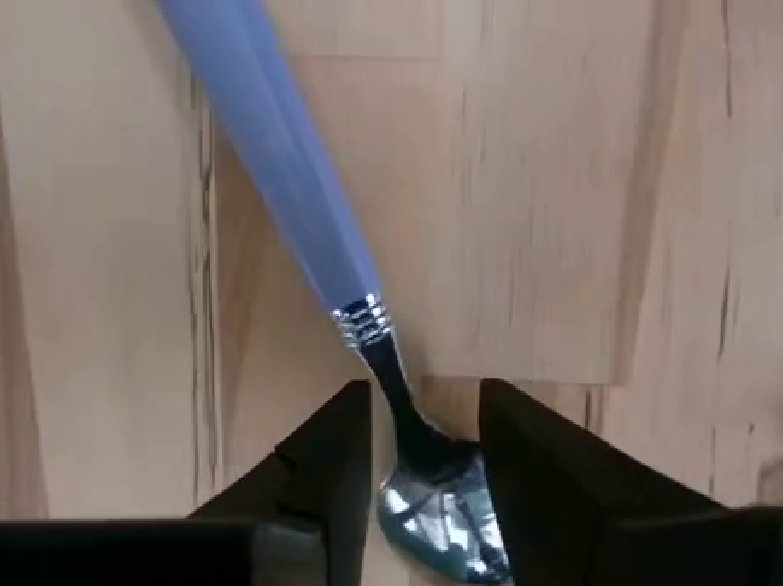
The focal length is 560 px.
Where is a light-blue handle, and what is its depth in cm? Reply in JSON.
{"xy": [223, 31], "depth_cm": 9.6}
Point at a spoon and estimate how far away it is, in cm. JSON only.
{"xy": [436, 509], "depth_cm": 11.5}
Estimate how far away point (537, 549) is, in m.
0.08
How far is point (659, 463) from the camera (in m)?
0.12
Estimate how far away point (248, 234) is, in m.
0.11
